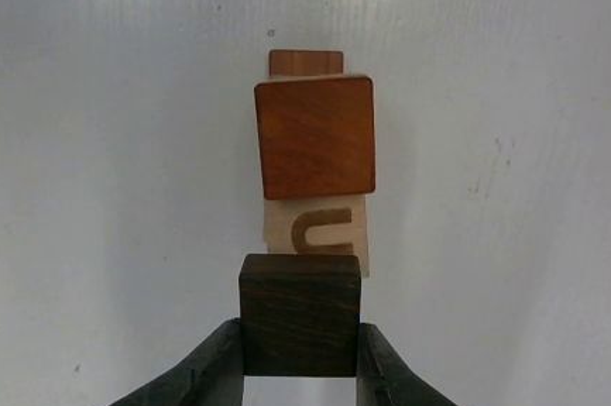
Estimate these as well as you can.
[INFO] the dark brown cube near <299, 316> width (cm): 3.0
[INFO] the reddish-brown cube near <313, 137> depth from viewpoint (cm): 14.1
[INFO] line length the reddish-brown cube near <313, 137> to the dark brown cube near <299, 316> (cm): 4.6
[INFO] the dark brown cube near <299, 316> z-depth (cm): 14.1
